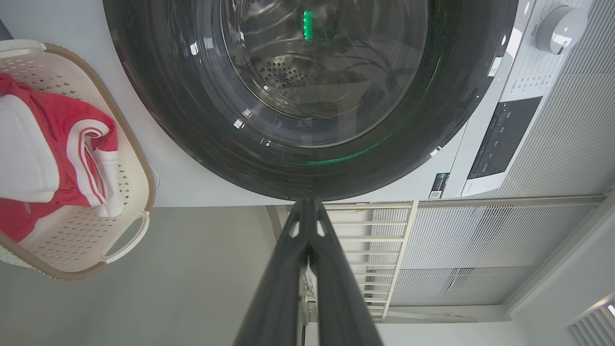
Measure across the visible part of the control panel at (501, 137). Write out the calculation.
Real span ≈ 15.2 cm
Edge pixels: (482, 176), (520, 99)
Span in the image = √((520 - 482)² + (176 - 99)²) = 86 px
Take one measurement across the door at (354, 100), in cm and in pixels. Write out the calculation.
Real span ≈ 45.7 cm
Edge pixels: (141, 100), (480, 100)
Span in the image = 480 - 141 = 339 px
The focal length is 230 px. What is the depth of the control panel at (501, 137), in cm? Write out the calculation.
Distance from the camera = focal length · real span / span in the image = 230 · 15.2 / 86 = 40.7 cm
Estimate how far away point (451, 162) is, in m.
0.417
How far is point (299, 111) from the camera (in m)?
0.387
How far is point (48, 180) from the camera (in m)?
0.292
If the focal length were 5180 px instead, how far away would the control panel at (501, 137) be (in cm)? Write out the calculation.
Distance from the camera = focal length · real span / span in the image = 5180 · 15.2 / 86 = 915.5 cm
